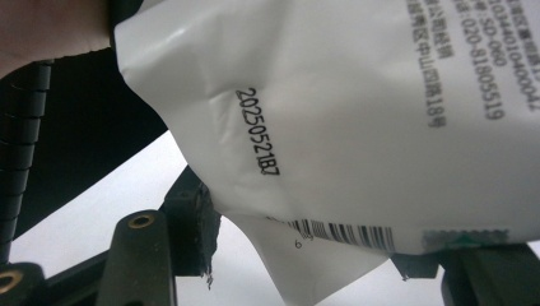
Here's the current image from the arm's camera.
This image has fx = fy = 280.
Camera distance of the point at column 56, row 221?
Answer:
around 33.0 cm
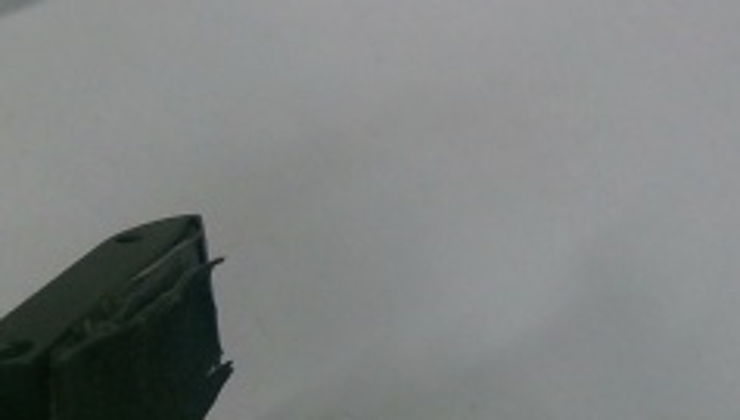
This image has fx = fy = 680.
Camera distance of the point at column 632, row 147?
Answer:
around 16.6 cm
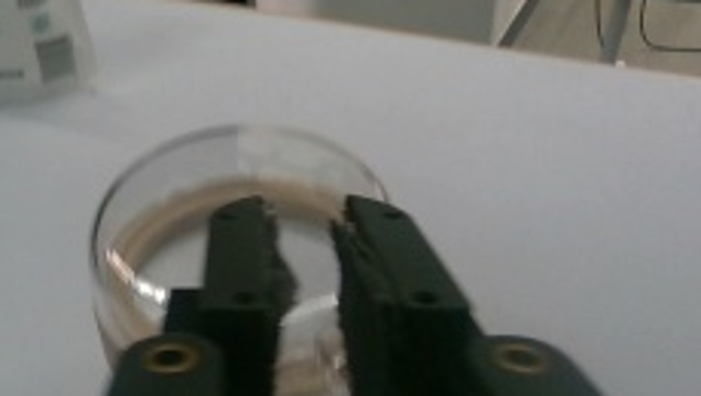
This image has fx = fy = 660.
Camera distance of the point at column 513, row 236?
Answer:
around 33.0 cm
